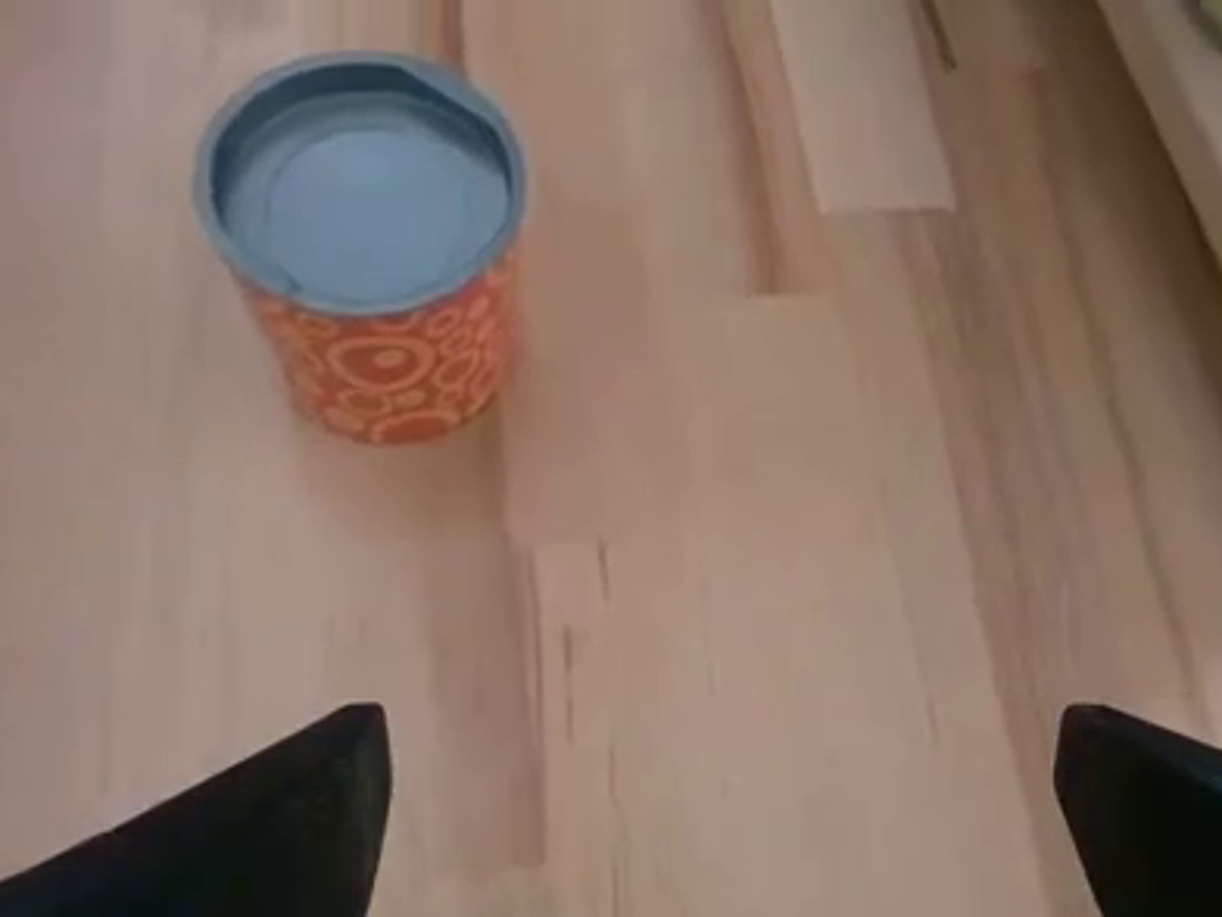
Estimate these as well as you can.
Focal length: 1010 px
Input: Give your best guess for how wide the can at (356, 166) is. [meters] Digits only.
Output: 0.062
